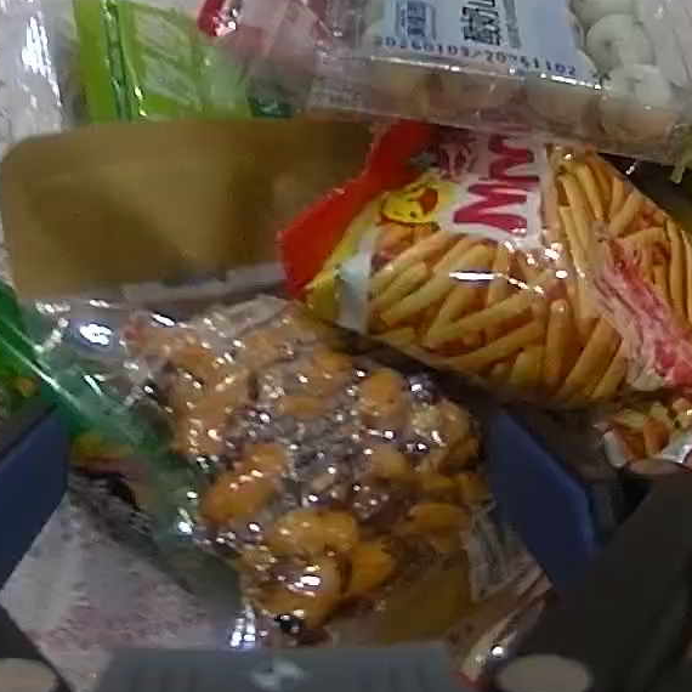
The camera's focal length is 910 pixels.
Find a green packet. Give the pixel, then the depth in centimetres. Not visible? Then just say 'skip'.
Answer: column 148, row 64, 18.2 cm
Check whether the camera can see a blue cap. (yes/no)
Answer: no
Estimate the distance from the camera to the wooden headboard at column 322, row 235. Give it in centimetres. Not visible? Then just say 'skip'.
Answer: skip
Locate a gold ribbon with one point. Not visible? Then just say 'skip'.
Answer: skip
